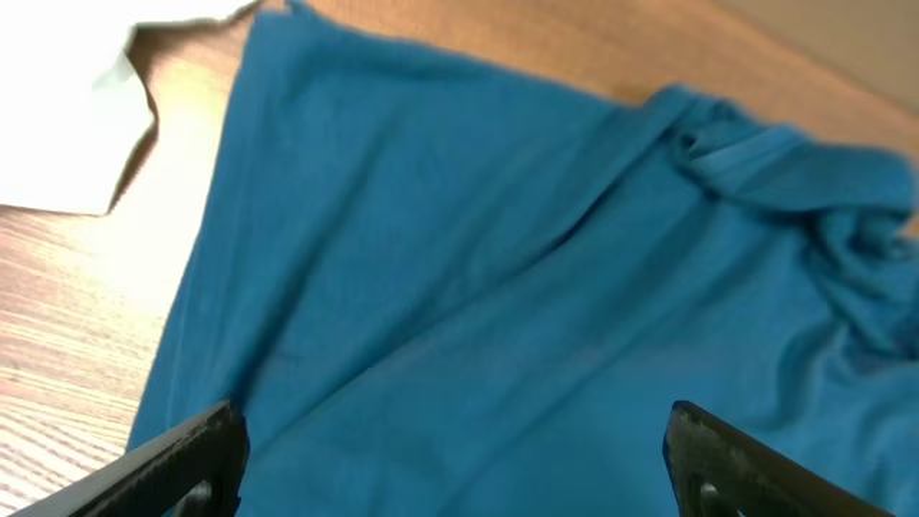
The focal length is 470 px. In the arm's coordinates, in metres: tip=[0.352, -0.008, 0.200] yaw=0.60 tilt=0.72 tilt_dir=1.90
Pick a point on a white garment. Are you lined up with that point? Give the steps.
White garment: pixel (72, 135)
Where the gripper would land if lowered straight down: (384, 388)
Gap right in the image ≈ -0.189 m
Gap up in the image ≈ 0.143 m
Image right, in the arm's axes = (cos(yaw), sin(yaw)) = (cos(0.60), sin(0.60)) = (0.825, 0.565)
Image up, in the arm's axes = (-sin(yaw), cos(yaw)) = (-0.565, 0.825)
Move = gap right * image right + gap up * image up = -0.189 * (0.825, 0.565) + 0.143 * (-0.565, 0.825) = (-0.237, 0.011) m
Target = tip + move = (0.352, -0.008) + (-0.237, 0.011) = (0.115, 0.003) m
Distance to move = sqrt((-0.237)^2 + 0.011^2) = 0.237 m
Lined up (within 0.02 m)? 0.237 >= 0.02, so no
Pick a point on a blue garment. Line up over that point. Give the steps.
Blue garment: pixel (511, 259)
Where the gripper would land if lowered straight down: (384, 388)
Gap right in the image ≈ 0.085 m
Gap up in the image ≈ 0.086 m
Image right, in the arm's axes = (cos(yaw), sin(yaw)) = (cos(0.60), sin(0.60)) = (0.825, 0.565)
Image up, in the arm's axes = (-sin(yaw), cos(yaw)) = (-0.565, 0.825)
Move = gap right * image right + gap up * image up = 0.085 * (0.825, 0.565) + 0.086 * (-0.565, 0.825) = (0.022, 0.119) m
Target = tip + move = (0.352, -0.008) + (0.022, 0.119) = (0.374, 0.111) m
Distance to move = sqrt(0.022^2 + 0.119^2) = 0.121 m
Lined up to begin with (within 0.02 m)? 0.121 >= 0.02, so no
